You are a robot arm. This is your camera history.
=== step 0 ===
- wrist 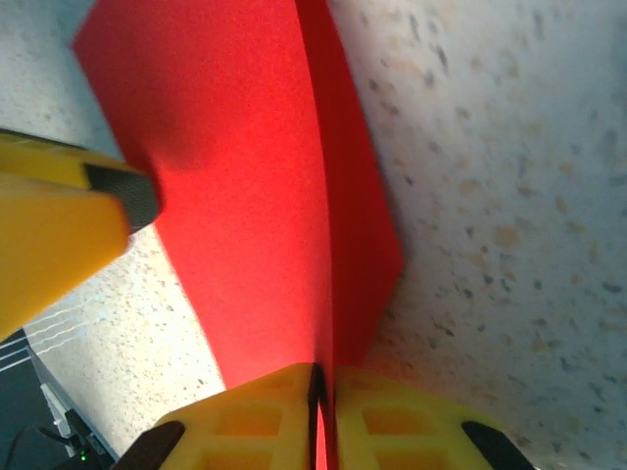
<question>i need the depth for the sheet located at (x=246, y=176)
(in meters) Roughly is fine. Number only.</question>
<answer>0.10</answer>
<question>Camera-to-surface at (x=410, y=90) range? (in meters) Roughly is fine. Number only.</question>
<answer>0.07</answer>
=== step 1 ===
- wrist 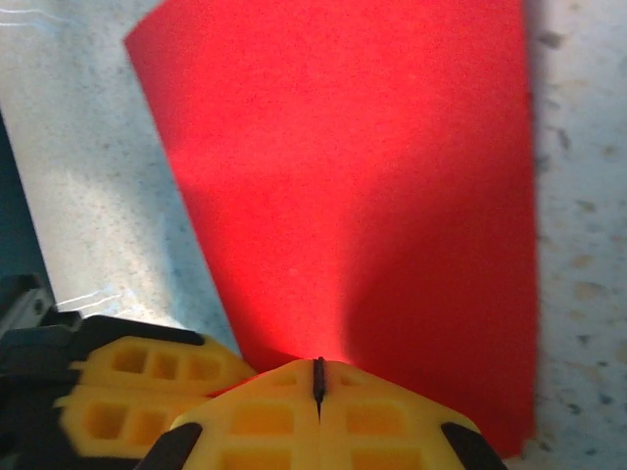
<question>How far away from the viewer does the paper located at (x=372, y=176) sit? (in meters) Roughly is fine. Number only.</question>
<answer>0.08</answer>
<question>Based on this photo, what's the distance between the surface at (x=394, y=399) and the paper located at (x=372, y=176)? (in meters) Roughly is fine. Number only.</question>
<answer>0.04</answer>
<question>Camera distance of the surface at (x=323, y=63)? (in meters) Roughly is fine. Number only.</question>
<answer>0.08</answer>
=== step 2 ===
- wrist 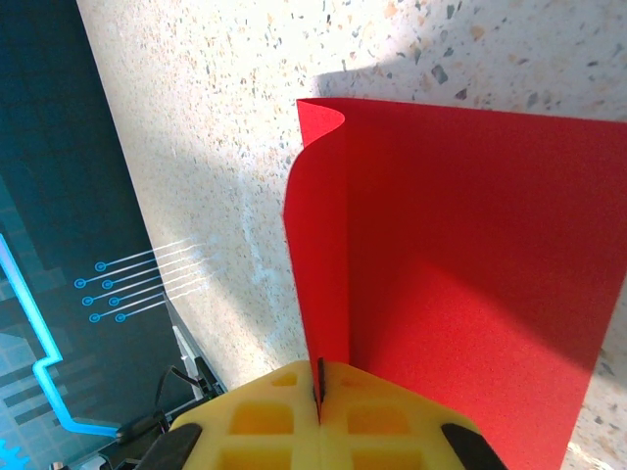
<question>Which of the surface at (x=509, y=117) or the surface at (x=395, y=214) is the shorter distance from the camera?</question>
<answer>surface at (x=509, y=117)</answer>
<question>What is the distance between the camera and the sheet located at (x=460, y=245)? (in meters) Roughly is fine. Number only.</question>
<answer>0.09</answer>
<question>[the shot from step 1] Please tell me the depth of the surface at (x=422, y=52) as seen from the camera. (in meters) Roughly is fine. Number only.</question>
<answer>0.06</answer>
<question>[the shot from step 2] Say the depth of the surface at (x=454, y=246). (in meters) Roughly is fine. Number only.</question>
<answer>0.09</answer>
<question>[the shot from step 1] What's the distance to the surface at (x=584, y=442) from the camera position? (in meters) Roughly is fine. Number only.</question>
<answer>0.06</answer>
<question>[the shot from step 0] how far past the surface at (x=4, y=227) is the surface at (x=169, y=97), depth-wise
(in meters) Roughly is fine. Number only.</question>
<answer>0.04</answer>
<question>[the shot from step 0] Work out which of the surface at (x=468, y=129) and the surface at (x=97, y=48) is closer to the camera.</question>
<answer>surface at (x=468, y=129)</answer>
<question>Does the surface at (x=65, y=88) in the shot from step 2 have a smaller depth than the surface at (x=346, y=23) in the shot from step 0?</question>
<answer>No</answer>
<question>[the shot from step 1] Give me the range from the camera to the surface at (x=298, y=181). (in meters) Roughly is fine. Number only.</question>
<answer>0.09</answer>
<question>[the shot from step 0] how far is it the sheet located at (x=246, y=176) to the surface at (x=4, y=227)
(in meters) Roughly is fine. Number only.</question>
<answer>0.05</answer>
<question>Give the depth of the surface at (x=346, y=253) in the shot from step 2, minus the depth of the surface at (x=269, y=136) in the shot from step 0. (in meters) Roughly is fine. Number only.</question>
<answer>0.04</answer>
